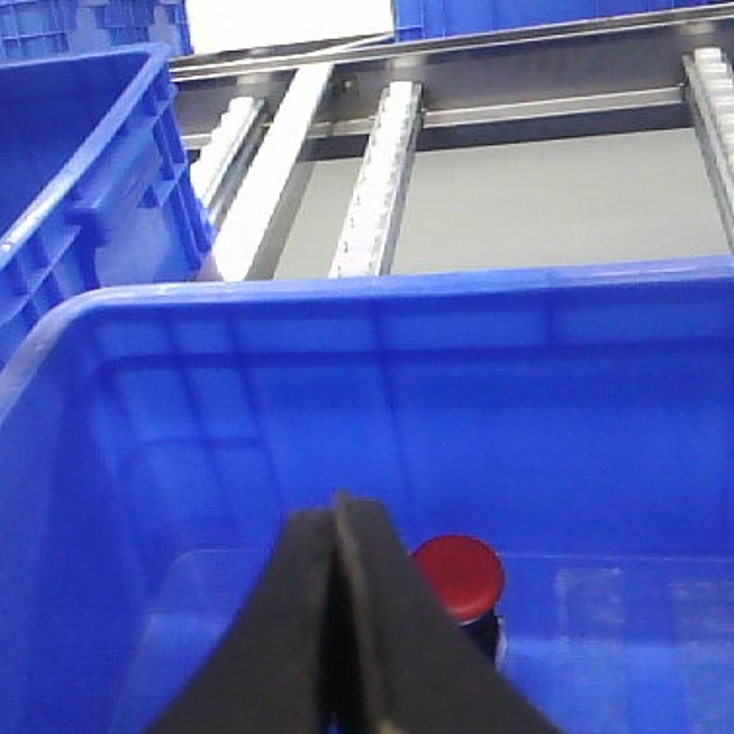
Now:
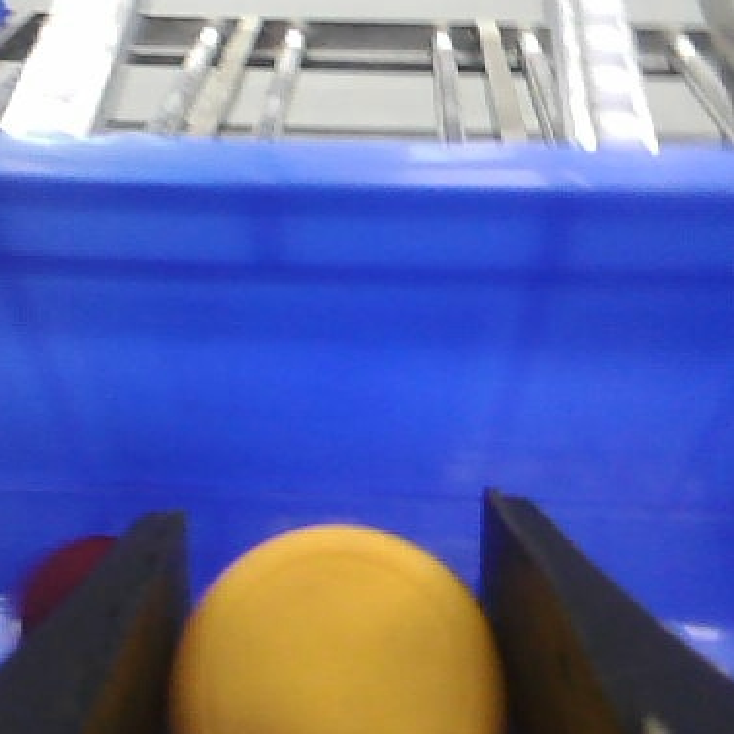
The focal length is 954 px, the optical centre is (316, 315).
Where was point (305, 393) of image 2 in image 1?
[576, 450]
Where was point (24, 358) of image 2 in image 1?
[385, 431]
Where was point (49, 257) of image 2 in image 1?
[413, 350]
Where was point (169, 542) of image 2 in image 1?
on the gripper
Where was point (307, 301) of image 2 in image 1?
[578, 372]
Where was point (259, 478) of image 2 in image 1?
[541, 534]
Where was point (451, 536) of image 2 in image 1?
[697, 576]
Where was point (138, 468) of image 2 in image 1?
[452, 528]
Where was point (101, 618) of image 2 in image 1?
on the gripper
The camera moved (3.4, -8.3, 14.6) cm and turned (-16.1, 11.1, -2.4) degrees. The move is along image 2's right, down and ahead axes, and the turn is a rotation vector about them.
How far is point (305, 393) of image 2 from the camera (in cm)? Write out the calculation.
In image 1: (576, 450)
Lens distortion: small
Without the rotation = (576, 450) rotated by (16.1, -11.1, 2.4) degrees = (384, 186)
Disparity in y = 186 - 393 = -207 px
Pixels from centre = 186 - 315 = -129 px
Depth = (focal length * move down - pixels from centre * move ahead) / disparity = (954 * (-8.3) - (-129) * 14.6) / (-207) = (-7918.2 - (-1883.4)) / (-207) = -6034.8 / (-207) = 29.2 cm
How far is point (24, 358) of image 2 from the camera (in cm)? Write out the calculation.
In image 1: (385, 431)
Lens distortion: small
Without the rotation = (385, 431) rotated by (16.1, -11.1, 2.4) degrees = (199, 159)
Disparity in y = 159 - 358 = -199 px
Pixels from centre = 159 - 315 = -156 px
Depth = (focal length * move down - pixels from centre * move ahead) / disparity = (954 * (-8.3) - (-156) * 14.6) / (-199) = (-7918.2 - (-2277.6)) / (-199) = -5640.6 / (-199) = 28.3 cm
